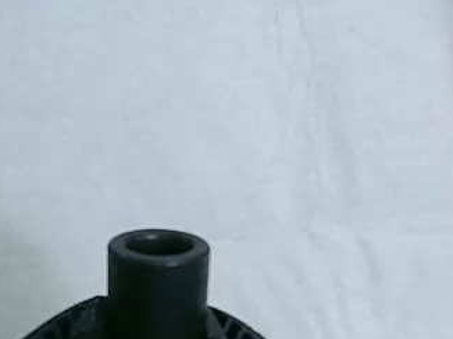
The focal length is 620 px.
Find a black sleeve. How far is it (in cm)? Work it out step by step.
Location: (156, 316)
Edges: (108, 332), (209, 336)
Size in pixels = √((209 − 108)² + (336 − 332)²) = 101 px
Actual size ≈ 2.1 cm
Depth = focal length × actual size / size in pixels = 620 × 2.1 / 101 = 12.9 cm
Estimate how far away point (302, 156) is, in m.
0.210
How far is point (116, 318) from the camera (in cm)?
12.8
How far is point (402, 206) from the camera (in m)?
0.205
